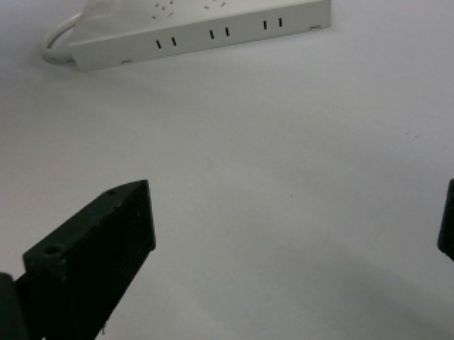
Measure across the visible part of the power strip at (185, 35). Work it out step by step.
Real size ≈ 17.3 cm
Edges: (71, 35), (285, 35)
Size in the image = 285 - 71 = 214 px
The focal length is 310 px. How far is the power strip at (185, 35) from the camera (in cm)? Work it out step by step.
Depth = focal length * real size / size in the image = 310 * 17.3 / 214 = 25.1 cm
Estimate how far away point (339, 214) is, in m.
0.15
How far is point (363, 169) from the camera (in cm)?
16.3
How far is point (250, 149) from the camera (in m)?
0.18
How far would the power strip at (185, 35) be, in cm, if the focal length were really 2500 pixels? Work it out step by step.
Depth = focal length * real size / size in the image = 2500 * 17.3 / 214 = 202.1 cm
